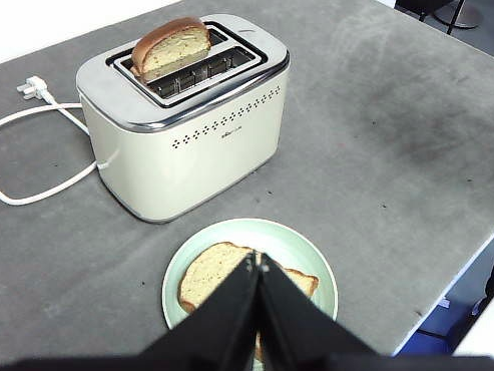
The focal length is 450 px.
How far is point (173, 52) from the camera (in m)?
0.523
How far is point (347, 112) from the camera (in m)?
0.781
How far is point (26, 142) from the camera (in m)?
0.681
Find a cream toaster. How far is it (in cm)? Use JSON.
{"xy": [184, 126], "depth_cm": 48.7}
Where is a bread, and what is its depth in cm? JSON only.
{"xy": [210, 271], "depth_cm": 53.2}
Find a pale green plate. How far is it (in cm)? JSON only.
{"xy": [305, 256], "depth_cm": 57.4}
